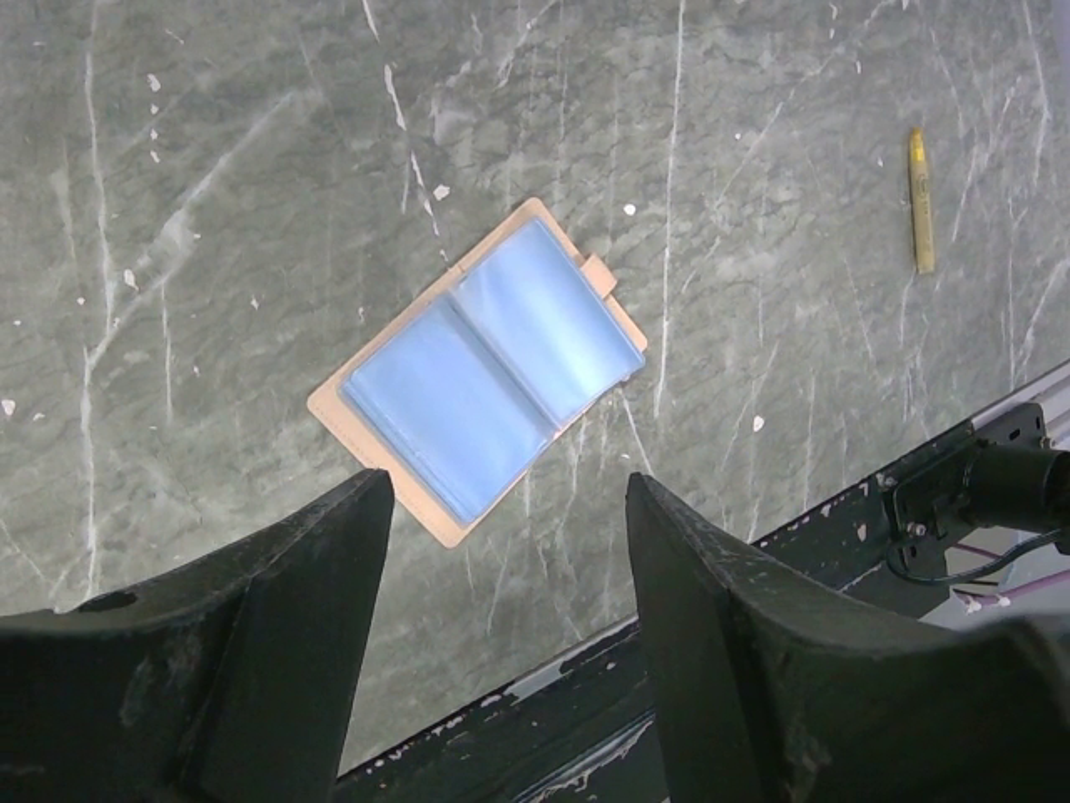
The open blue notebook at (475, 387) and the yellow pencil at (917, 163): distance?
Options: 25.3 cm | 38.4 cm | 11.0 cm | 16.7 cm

38.4 cm

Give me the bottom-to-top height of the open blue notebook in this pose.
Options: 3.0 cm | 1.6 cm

3.0 cm

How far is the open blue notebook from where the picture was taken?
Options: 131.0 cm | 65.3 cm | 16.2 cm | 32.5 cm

32.5 cm

